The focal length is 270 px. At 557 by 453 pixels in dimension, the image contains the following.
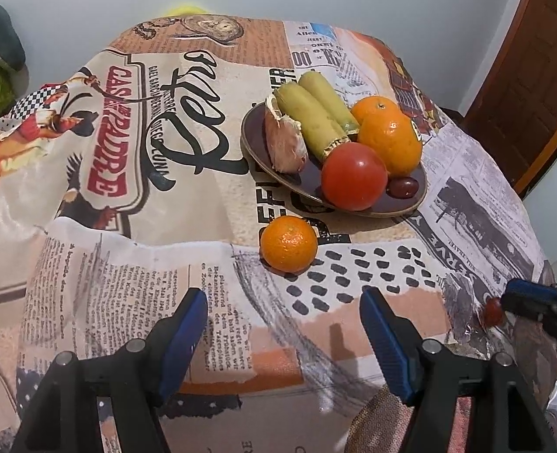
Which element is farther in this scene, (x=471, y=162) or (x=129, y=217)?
(x=471, y=162)

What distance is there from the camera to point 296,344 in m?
0.148

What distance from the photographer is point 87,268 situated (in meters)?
0.140

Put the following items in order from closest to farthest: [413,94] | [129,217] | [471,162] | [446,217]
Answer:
[129,217] → [446,217] → [471,162] → [413,94]

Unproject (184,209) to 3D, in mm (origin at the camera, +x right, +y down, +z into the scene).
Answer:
(-72, -13, 196)

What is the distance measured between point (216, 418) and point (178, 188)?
6.63 inches

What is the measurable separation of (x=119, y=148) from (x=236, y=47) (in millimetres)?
305

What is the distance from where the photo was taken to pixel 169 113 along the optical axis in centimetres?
25.1

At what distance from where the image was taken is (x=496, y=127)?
1.435m

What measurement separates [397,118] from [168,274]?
22.7 cm

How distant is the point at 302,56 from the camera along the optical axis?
0.415 m

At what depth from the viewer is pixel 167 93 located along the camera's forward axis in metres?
0.283

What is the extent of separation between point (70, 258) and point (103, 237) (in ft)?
0.099

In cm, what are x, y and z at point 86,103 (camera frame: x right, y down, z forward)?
(-22.7, -14.2, 23.0)

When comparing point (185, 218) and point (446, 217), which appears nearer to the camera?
point (185, 218)

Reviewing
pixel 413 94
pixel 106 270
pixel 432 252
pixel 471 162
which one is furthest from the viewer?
pixel 413 94

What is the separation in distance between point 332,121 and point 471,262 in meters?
0.196

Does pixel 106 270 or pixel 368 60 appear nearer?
pixel 106 270

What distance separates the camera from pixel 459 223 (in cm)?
24.0

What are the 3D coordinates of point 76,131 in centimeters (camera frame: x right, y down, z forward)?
(-20.4, -9.4, 20.2)

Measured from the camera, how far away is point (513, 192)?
0.317 meters

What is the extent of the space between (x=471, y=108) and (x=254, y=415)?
244.1cm

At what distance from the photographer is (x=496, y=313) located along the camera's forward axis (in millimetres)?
160
